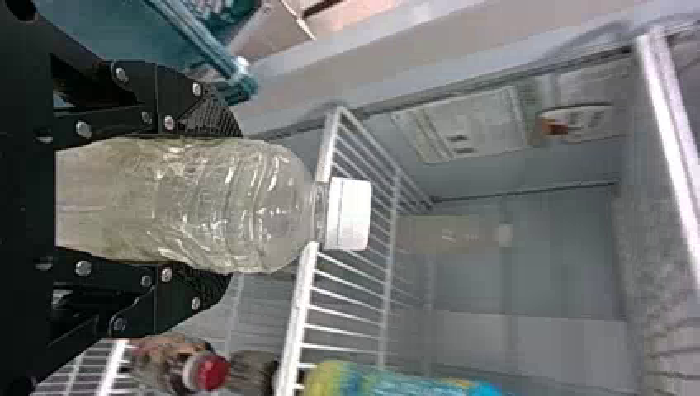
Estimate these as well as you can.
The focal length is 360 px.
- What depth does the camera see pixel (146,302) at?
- 12 cm
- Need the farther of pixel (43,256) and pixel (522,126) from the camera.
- Pixel (522,126)
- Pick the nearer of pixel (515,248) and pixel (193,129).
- Pixel (193,129)
